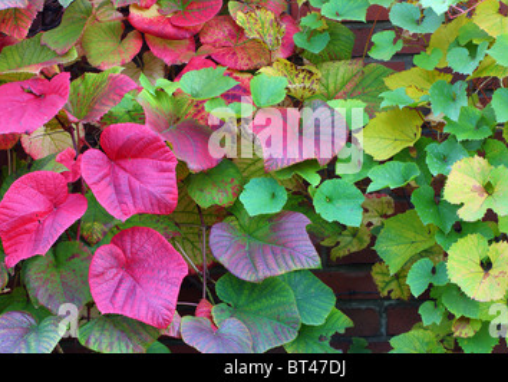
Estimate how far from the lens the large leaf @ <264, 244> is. approximately 1.66 metres
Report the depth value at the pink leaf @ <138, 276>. approximately 1.56 metres
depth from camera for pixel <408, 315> approximately 2.09 metres
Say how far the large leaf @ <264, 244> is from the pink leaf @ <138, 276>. approximately 0.25 metres
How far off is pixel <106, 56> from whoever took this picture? approximately 1.85 metres
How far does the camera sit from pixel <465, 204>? approximately 1.61 metres
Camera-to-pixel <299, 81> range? approximately 1.80 metres
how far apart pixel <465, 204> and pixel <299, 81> approximately 0.43 metres
